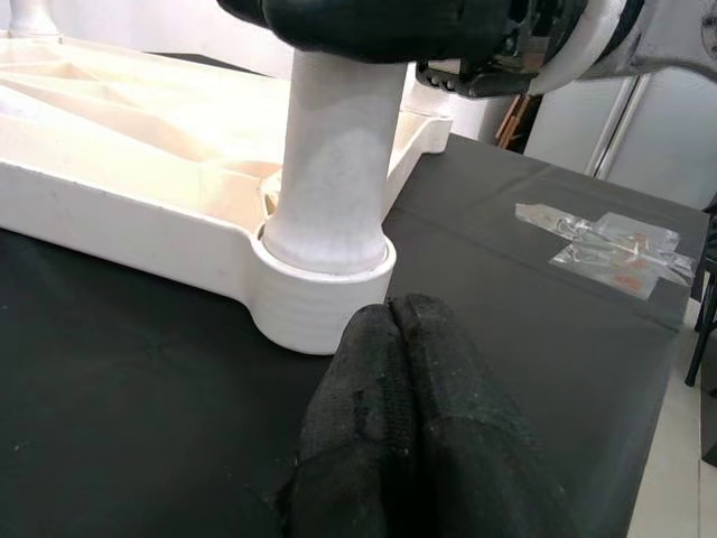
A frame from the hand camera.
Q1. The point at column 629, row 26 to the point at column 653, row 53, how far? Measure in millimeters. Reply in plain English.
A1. The segment joining the point at column 629, row 26 and the point at column 653, row 53 has a length of 16 millimetres.

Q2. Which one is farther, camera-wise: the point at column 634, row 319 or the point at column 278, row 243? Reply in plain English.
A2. Comparing the point at column 278, row 243 and the point at column 634, row 319, the more distant object is the point at column 634, row 319.

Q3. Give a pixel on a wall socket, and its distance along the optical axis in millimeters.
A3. There isn't a wall socket in this view.

